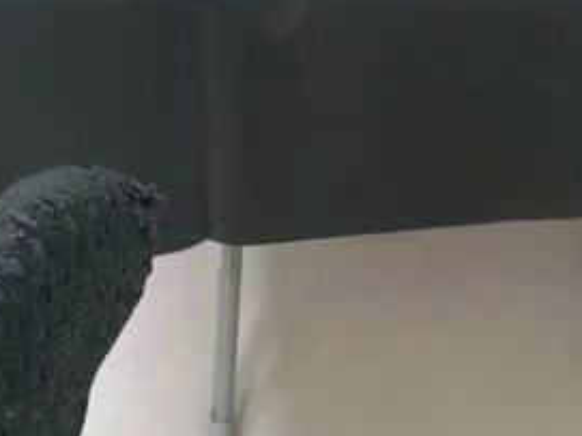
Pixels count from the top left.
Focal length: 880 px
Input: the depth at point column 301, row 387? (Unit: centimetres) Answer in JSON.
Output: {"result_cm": 87.4}
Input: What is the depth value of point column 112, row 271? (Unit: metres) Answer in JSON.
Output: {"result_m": 0.093}
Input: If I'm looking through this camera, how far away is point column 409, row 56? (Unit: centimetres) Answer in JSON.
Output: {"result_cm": 24.8}
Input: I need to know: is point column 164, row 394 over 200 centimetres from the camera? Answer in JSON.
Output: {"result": false}
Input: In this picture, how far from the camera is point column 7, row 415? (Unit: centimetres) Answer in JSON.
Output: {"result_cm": 7.0}
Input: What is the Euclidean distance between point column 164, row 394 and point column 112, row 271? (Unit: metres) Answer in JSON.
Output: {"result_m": 0.795}
